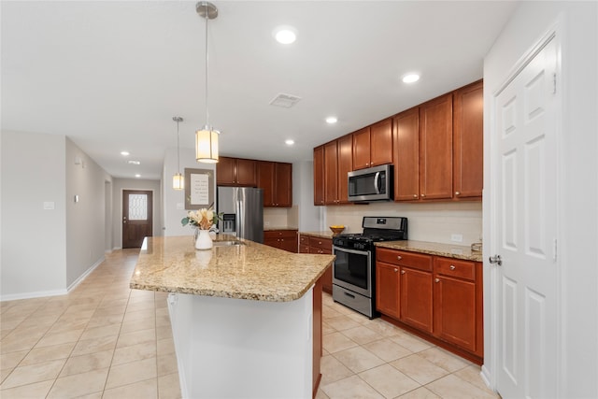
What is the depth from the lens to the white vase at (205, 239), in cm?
238.7
